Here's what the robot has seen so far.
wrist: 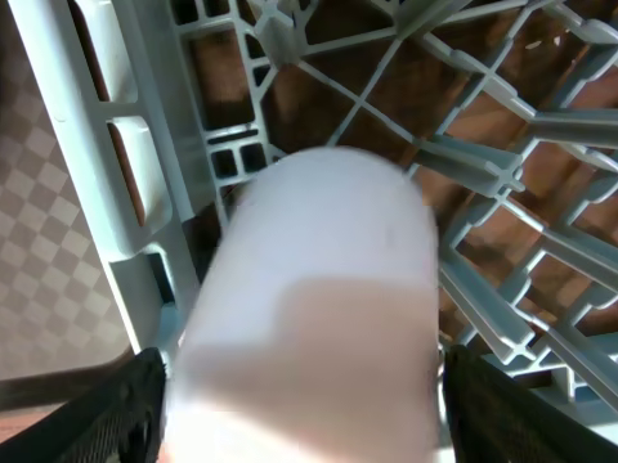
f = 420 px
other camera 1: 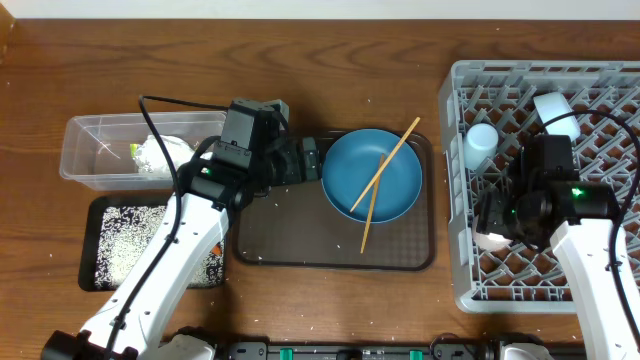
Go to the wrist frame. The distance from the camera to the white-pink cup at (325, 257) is 9 cm.
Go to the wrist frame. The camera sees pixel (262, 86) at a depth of 18 cm.
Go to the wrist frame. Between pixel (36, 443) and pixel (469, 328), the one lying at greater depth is pixel (469, 328).
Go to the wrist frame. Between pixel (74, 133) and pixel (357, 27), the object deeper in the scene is pixel (357, 27).
